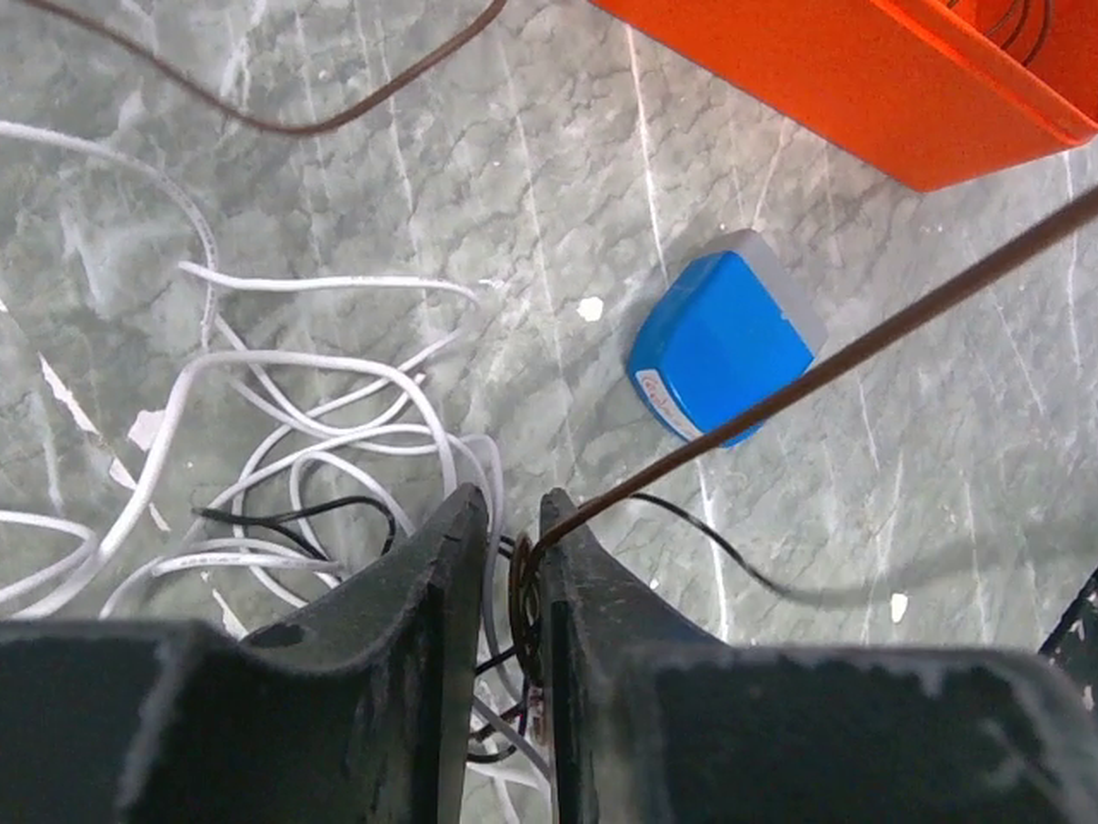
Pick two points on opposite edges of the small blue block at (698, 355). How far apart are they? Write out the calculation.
True size ~ 5.4 cm
Edge pixels: (643, 400), (791, 281)
Apparent size = sqrt((791 - 643)**2 + (400 - 281)**2) = 190 px
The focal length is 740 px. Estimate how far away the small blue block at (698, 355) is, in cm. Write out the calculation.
Distance from the camera = focal length * true size / apparent size = 740 * 5.4 / 190 = 21.0 cm
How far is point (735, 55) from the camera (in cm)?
21.6
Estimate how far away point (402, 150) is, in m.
0.179
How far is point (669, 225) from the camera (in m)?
0.217
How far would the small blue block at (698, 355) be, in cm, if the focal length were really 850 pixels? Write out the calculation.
Distance from the camera = focal length * true size / apparent size = 850 * 5.4 / 190 = 24.2 cm
